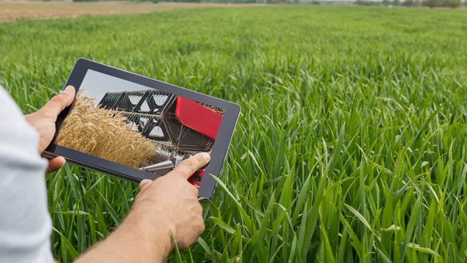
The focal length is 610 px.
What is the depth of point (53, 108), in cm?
87.1
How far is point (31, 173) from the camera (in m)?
0.526
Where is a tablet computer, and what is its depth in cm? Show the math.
Location: (140, 126)
Opposite edges: (60, 114), (230, 141)
Apparent size = √((230 − 60)² + (141 − 114)²) = 172 px
True size ≈ 24.8 cm
Distance from the camera = focal length × true size / apparent size = 610 × 24.8 / 172 = 88.0 cm
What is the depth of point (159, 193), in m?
0.749
